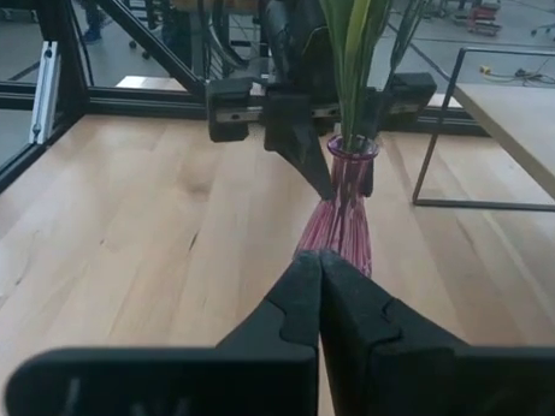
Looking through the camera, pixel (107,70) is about 642 mm away.
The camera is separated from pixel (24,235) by 384 mm.
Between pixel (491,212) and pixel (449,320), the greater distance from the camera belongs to pixel (491,212).
